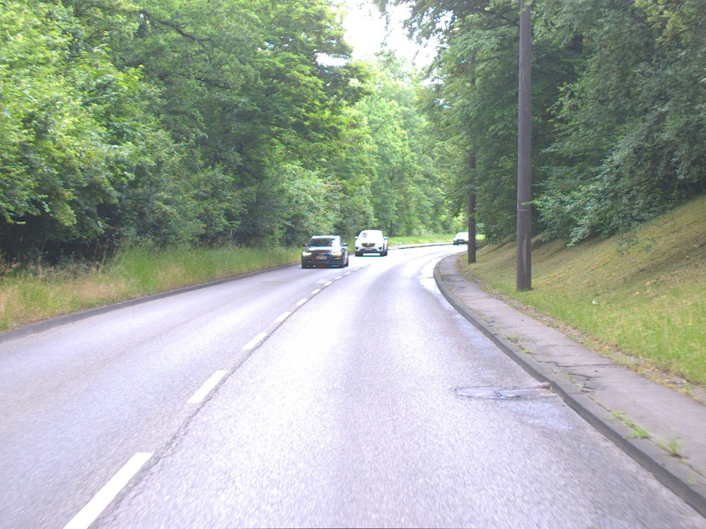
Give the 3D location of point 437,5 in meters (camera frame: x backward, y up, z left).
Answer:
(-55.00, 9.35, -3.07)

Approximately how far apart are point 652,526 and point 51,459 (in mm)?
4178

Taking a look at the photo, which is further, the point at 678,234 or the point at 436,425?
the point at 678,234

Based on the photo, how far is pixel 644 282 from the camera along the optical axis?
26.8 meters

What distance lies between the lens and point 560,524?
8.10m

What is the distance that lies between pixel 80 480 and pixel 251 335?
12.7 m

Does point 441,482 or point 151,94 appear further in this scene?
point 151,94

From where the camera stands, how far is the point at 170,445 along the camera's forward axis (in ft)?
35.5

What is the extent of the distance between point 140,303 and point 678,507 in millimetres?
22372

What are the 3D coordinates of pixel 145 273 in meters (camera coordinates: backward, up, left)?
(-33.51, -0.21, 4.60)

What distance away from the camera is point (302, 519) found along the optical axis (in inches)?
321

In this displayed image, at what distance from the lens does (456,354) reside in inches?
762

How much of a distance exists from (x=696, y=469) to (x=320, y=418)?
13.1 feet

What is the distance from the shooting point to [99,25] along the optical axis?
4308 centimetres

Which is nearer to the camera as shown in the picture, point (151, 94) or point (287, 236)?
point (151, 94)

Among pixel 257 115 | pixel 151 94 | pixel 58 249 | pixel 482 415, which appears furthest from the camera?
pixel 257 115

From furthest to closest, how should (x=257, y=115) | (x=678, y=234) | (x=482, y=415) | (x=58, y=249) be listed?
(x=257, y=115) > (x=58, y=249) > (x=678, y=234) > (x=482, y=415)

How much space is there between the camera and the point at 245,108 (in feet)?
214

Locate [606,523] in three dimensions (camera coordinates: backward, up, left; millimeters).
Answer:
(-8215, -1394, -1376)

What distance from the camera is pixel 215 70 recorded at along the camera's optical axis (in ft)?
175

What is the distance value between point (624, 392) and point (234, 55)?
1440 inches

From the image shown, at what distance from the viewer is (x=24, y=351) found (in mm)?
18680

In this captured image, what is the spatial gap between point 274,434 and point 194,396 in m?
2.56
